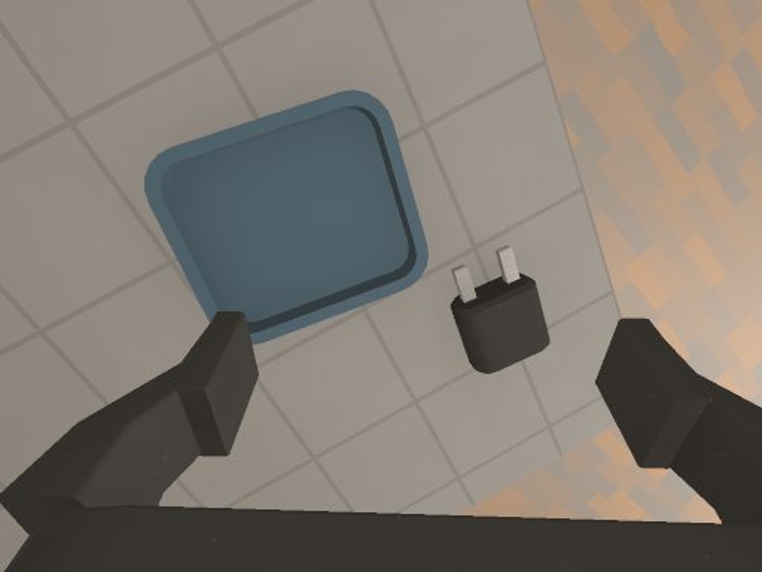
Query: How far left/right must the TCP travel to sit in line with the plug at x=499, y=316?
A. right: 0.037 meters
B. left: 0.037 meters
Result: A
Query: How far do the fingertips need to slide left or right to match up with the spot at x=51, y=338?
A. left: 0.150 meters
B. right: 0.150 meters
Result: A
Query: Please find the distance between the tray at x=292, y=213 and the gripper's fingertips.
A. 0.086 meters
B. 0.049 meters
Result: A
Query: Is the pointing axis of your fingers within 0.04 meters of the spot at x=456, y=392?
A. Yes
B. No
Result: B
